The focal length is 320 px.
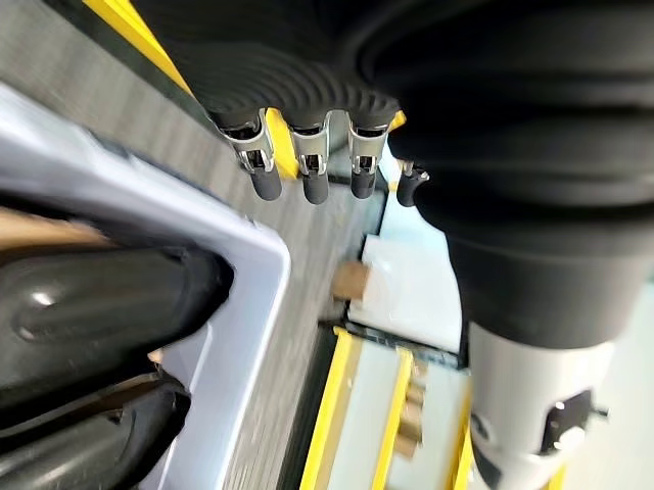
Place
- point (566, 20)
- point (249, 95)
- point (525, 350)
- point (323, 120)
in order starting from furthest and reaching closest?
point (323, 120)
point (249, 95)
point (525, 350)
point (566, 20)

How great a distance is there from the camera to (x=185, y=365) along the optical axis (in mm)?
468

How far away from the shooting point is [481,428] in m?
0.07

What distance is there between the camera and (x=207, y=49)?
7.4 cm

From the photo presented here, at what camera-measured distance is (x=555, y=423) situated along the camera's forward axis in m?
0.06

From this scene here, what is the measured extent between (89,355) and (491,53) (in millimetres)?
428

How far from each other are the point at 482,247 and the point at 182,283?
1.413ft

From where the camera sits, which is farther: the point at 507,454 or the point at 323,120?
the point at 323,120

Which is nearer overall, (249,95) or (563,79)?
(563,79)

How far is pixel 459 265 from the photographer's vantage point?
0.217ft

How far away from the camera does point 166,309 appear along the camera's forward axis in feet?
1.36

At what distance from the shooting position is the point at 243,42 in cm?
6.9

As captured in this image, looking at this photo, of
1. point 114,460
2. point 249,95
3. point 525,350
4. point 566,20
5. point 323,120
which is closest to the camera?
point 566,20

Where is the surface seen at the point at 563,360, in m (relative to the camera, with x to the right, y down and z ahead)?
(0.041, 0.018, 0.058)

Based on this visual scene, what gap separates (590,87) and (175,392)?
49.3cm

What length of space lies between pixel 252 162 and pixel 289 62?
89 mm

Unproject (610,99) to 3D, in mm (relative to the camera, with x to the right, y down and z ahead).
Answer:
(36, -22, 42)

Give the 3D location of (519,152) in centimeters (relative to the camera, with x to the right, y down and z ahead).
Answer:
(2.7, -1.6, 4.7)

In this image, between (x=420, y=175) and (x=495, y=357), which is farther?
(x=420, y=175)

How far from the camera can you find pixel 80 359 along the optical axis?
33.3 centimetres

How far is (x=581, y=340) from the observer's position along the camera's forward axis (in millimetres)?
56

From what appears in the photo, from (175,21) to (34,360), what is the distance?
362 millimetres
